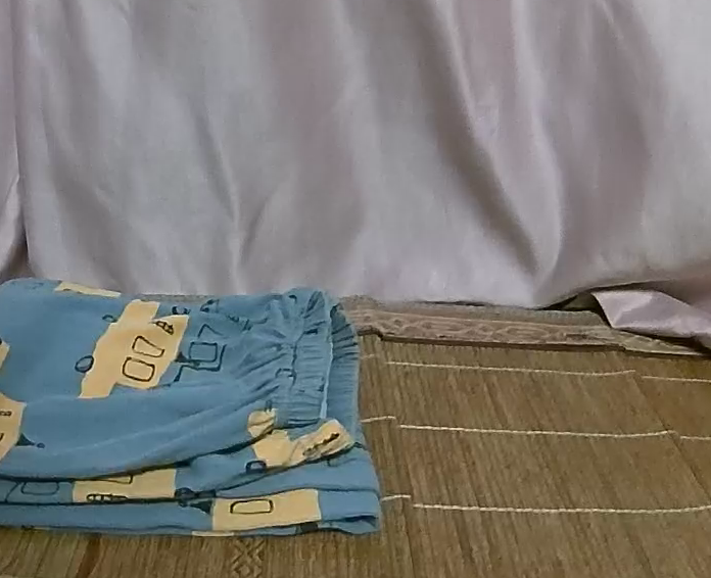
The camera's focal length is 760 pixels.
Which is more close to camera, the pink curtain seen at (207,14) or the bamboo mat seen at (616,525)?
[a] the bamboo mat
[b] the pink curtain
a
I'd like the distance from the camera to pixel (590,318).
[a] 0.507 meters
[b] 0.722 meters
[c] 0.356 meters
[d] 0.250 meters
a
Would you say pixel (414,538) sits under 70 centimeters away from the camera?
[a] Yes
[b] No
a
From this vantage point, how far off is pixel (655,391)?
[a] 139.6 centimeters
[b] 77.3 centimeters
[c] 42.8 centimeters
c
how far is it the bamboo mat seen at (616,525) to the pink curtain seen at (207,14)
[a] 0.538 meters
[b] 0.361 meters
b
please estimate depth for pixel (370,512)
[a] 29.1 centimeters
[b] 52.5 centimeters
a
